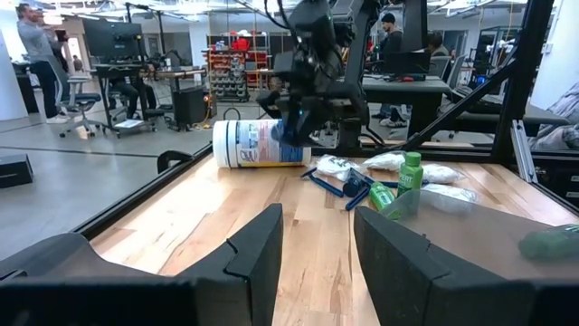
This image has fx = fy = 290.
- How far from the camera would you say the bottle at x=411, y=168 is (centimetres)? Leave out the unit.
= 35.5
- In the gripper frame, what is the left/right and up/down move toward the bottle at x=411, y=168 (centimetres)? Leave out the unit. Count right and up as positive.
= +13.3, -6.9
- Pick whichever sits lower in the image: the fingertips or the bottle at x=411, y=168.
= the fingertips
